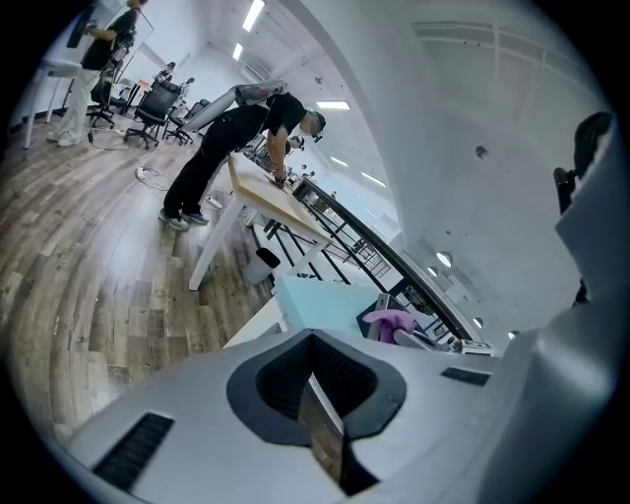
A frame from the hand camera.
Input: What distance separates the wooden table at (265, 196) from the camera? Answer in meters.
Output: approx. 0.68 meters
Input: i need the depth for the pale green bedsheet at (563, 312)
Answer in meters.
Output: no pale green bedsheet in view
Input: camera distance: pixel (285, 311) less than pixel (407, 206)? (Y/N)
Output: Y
